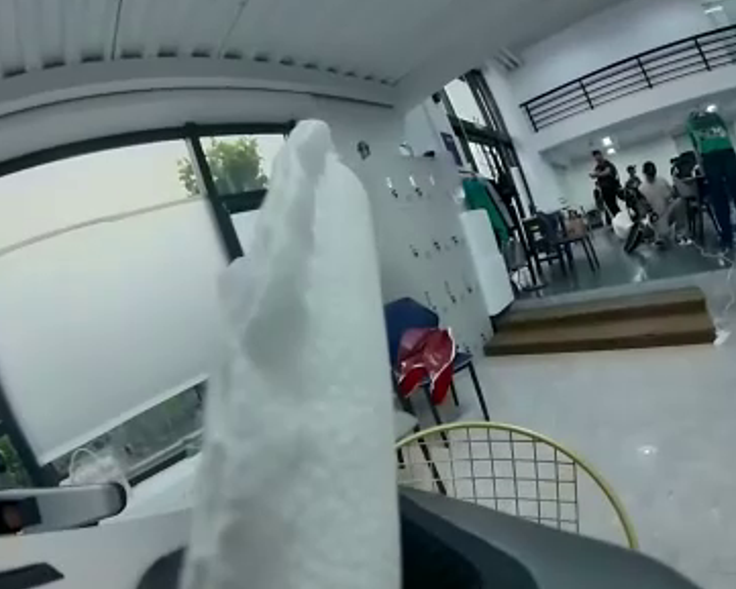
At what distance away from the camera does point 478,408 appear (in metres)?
1.883

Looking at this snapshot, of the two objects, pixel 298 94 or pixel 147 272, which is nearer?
pixel 147 272

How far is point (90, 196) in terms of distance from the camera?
60.01 inches

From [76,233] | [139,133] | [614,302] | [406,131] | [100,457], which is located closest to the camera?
[100,457]

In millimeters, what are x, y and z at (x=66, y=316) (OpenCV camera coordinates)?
(-1760, 82, 1338)

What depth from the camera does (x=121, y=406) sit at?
145.7 centimetres

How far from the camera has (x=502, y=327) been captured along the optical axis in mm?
2856

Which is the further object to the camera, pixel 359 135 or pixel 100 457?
pixel 359 135

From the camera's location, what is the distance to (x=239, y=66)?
1919 millimetres

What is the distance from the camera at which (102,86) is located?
1313mm

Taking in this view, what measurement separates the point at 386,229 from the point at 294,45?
1611 millimetres

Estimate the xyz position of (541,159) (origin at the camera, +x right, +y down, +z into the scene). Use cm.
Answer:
(338.4, -267.8, 550.6)

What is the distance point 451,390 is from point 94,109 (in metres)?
2.933

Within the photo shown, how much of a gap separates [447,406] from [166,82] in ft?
9.517

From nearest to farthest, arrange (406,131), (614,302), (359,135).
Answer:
(614,302), (359,135), (406,131)

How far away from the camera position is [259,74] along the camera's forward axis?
2.027m

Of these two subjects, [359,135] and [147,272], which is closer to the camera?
[147,272]

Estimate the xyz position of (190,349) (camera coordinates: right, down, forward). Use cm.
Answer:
(-116.4, 34.5, 181.4)

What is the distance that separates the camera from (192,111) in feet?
6.152

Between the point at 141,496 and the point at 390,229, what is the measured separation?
2.336 metres

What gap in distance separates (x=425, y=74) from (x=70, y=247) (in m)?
3.428

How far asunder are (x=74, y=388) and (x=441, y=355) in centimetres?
217.1

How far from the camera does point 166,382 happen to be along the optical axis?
1668 mm
